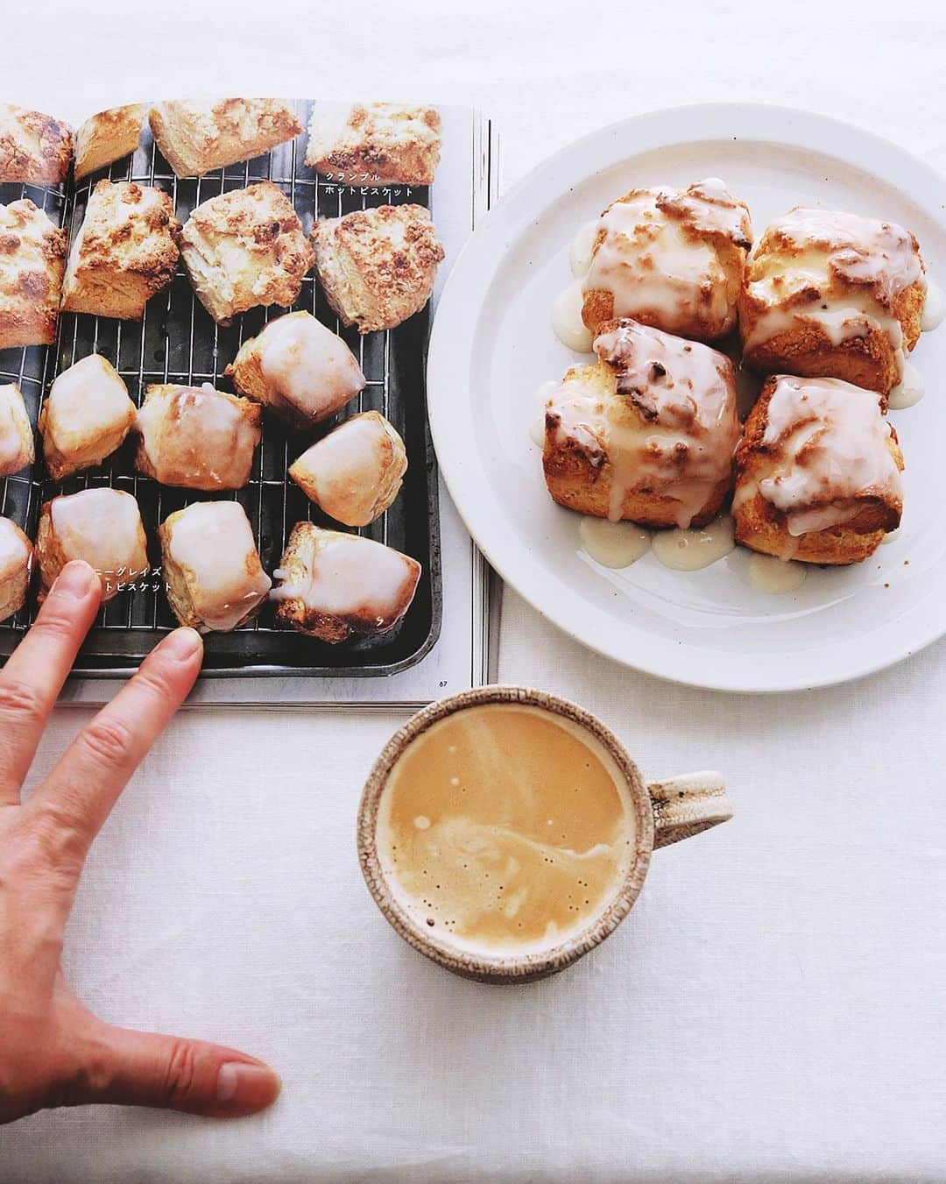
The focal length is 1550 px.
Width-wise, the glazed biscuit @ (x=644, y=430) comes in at 6.4 cm.
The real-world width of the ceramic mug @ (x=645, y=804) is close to 8.3 cm.
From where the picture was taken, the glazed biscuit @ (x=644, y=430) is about 51.0 cm away.
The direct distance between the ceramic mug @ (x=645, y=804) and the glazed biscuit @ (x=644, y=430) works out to 12.9 cm.
